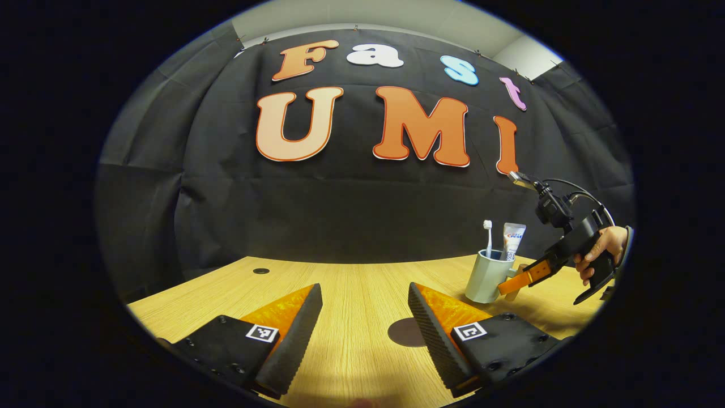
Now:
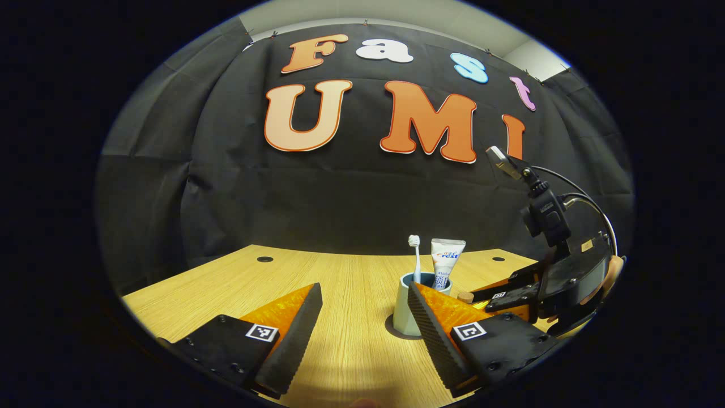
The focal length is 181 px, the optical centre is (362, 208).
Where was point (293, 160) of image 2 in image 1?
[286, 169]
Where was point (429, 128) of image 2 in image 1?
[421, 133]
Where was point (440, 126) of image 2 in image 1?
[432, 131]
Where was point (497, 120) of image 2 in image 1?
[488, 122]
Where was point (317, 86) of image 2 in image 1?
[308, 93]
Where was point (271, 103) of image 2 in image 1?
[262, 112]
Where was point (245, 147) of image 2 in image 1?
[237, 157]
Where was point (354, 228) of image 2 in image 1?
[350, 237]
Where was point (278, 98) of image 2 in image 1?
[270, 106]
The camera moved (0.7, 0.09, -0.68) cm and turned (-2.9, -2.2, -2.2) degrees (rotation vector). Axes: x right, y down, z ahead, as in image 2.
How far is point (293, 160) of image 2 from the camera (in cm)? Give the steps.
In image 1: (286, 169)
Lens distortion: too large to triangulate
Estimated depth ≈ 55.2 cm
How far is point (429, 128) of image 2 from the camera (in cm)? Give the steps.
In image 1: (421, 133)
Lens distortion: too large to triangulate
Estimated depth ≈ 52.6 cm
